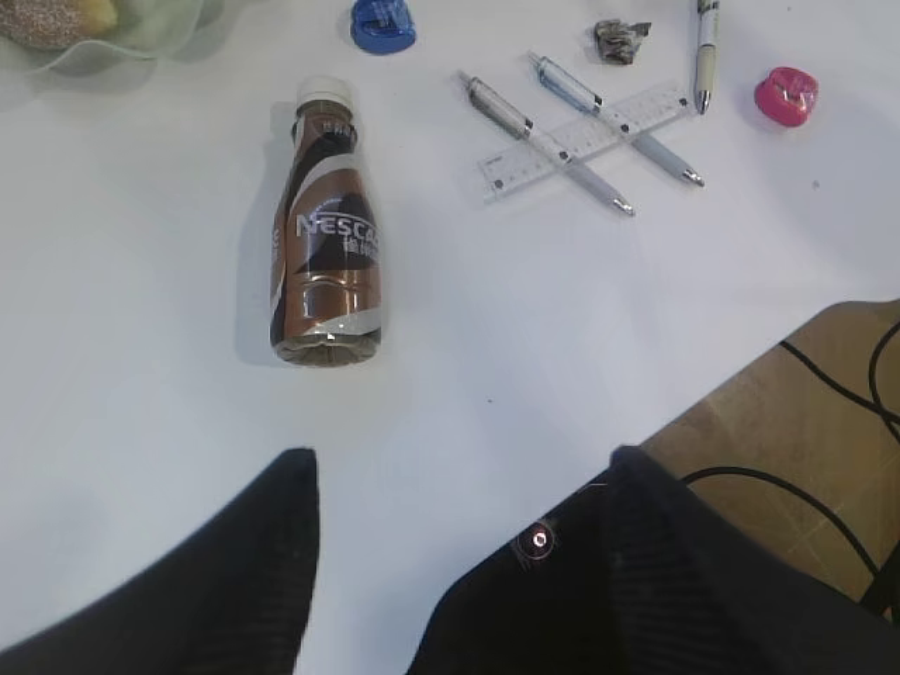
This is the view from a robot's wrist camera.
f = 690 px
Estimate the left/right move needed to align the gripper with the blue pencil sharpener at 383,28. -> 0.049 m to the left
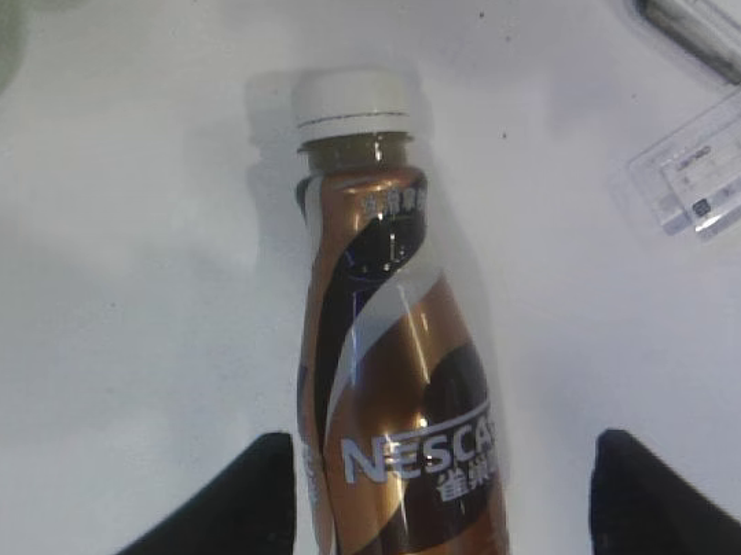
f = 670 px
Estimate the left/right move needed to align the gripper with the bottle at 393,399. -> 0.013 m to the left
